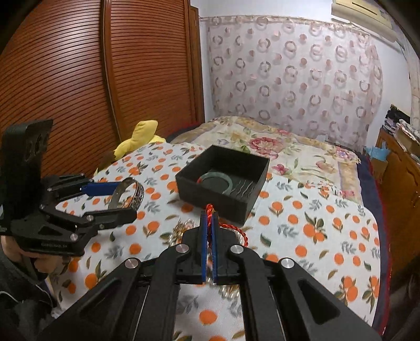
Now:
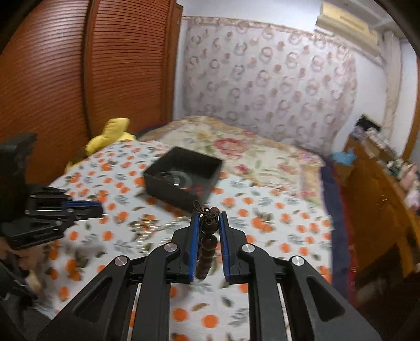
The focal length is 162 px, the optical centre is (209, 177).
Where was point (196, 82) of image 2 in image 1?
[224, 83]
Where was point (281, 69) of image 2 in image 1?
[307, 62]
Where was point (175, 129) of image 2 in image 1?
[207, 130]
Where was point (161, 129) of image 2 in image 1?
[193, 131]
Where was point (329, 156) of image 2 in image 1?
[363, 152]
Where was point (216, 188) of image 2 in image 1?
[262, 191]
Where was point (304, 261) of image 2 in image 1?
on the gripper
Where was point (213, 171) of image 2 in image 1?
[258, 171]
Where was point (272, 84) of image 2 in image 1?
[300, 79]
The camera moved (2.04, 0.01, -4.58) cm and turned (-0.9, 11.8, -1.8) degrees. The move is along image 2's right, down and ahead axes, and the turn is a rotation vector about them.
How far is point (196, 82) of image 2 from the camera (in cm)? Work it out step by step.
Same point in image 1: (224, 83)
Lens distortion: too large to triangulate
Estimated depth ≈ 200.0 cm
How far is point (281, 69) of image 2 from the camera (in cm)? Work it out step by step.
Same point in image 1: (307, 62)
Lens distortion: too large to triangulate
Estimated depth ≈ 147.9 cm
